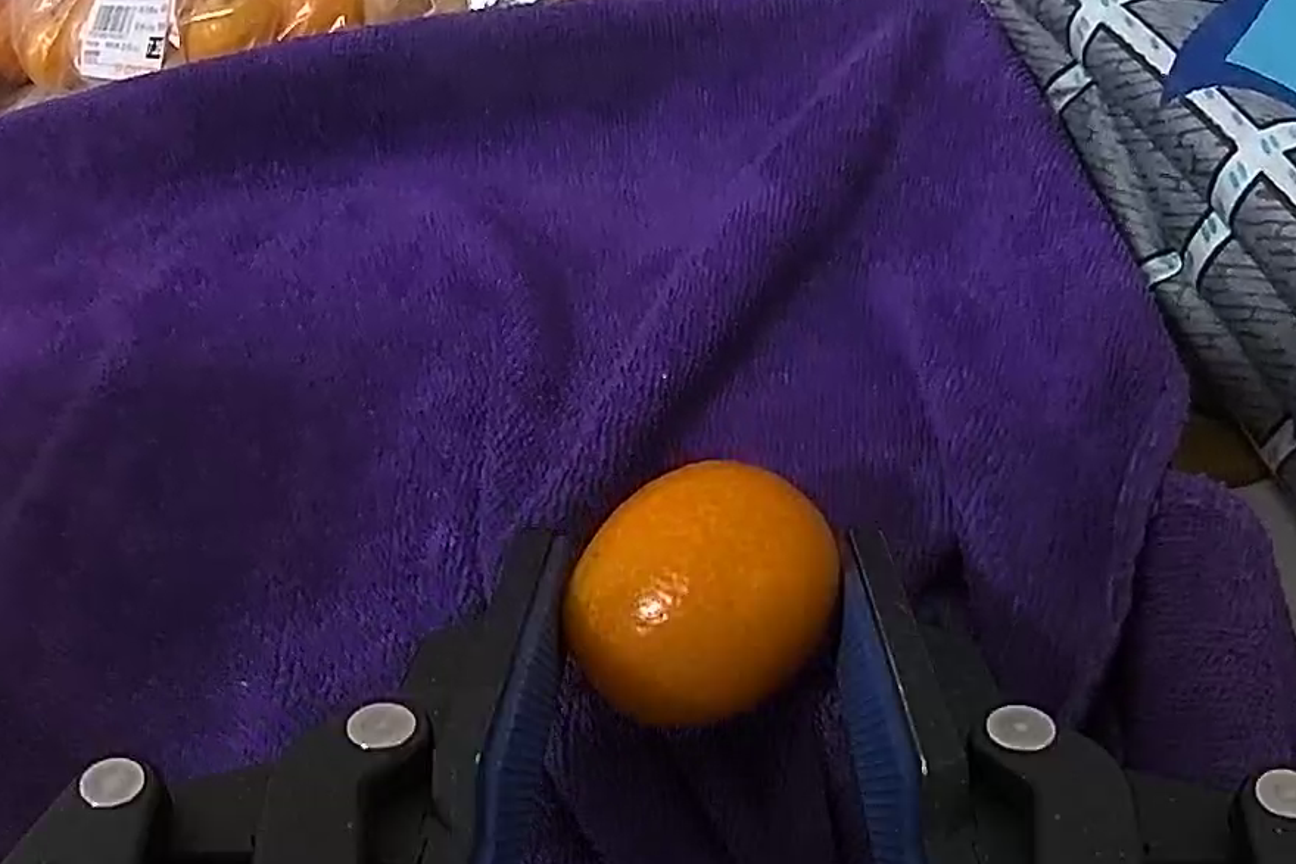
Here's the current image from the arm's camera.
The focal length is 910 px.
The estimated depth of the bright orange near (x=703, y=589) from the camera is 101 millimeters.
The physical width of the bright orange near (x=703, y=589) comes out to 35 millimeters.
